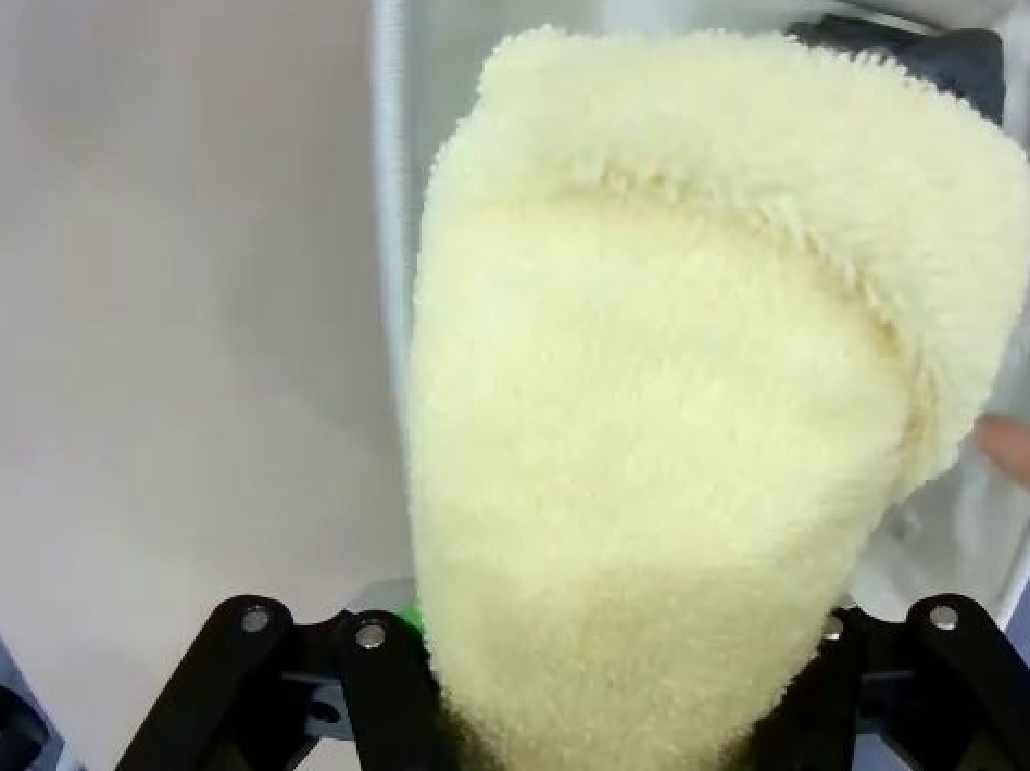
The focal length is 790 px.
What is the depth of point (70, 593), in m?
0.359
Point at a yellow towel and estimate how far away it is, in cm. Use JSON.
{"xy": [700, 433], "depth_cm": 7.9}
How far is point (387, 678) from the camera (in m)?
0.094
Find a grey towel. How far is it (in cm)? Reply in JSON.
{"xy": [922, 57], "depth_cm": 22.0}
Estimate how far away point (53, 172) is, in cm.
26.3
